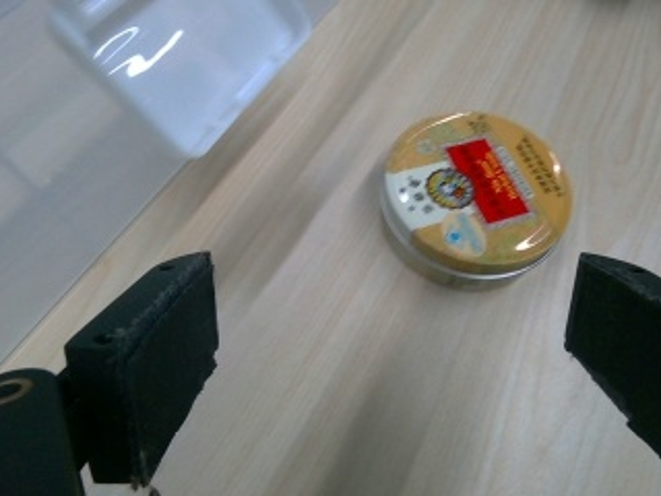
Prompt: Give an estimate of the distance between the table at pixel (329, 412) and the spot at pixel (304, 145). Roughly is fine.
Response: 4 inches

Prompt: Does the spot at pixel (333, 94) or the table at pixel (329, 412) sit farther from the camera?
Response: the spot at pixel (333, 94)

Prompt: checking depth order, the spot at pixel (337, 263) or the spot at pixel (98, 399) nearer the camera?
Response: the spot at pixel (98, 399)

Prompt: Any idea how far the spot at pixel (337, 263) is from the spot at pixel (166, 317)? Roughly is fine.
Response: 4 inches

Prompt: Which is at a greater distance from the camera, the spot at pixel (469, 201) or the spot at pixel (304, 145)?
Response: the spot at pixel (304, 145)

